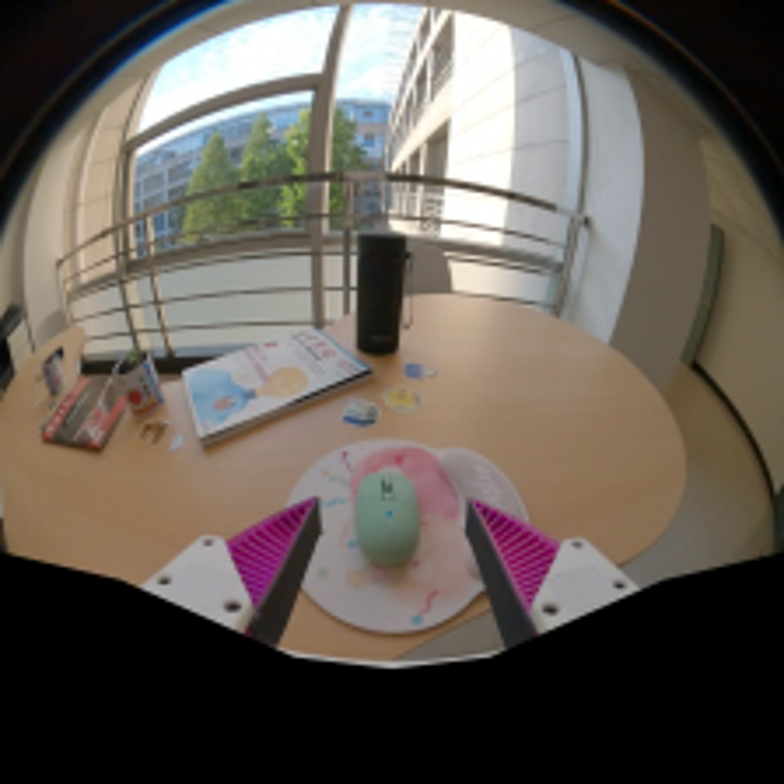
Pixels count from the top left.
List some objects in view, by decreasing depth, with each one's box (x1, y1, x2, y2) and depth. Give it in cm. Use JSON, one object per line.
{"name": "small sticker", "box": [402, 360, 438, 378], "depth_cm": 51.3}
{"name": "black cylindrical speaker", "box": [357, 231, 410, 354], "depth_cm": 44.6}
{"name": "small sticker", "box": [385, 388, 420, 413], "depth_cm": 44.3}
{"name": "small sticker", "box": [343, 399, 382, 427], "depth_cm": 41.8}
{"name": "white magazine", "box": [182, 329, 371, 444], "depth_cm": 41.1}
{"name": "white mug", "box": [112, 354, 164, 413], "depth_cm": 34.4}
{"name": "green computer mouse", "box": [354, 472, 420, 567], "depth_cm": 24.3}

